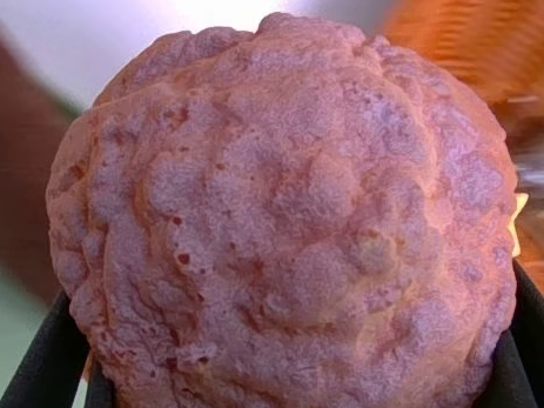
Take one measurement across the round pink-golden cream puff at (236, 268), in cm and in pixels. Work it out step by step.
Actual size ~ 5.7 cm
Edge pixels: (58, 281), (510, 250)
Size in pixels = sqrt((510 - 58)**2 + (281 - 250)**2) = 453 px
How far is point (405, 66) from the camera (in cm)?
9.6
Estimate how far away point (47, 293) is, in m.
0.277
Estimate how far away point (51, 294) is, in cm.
27.6
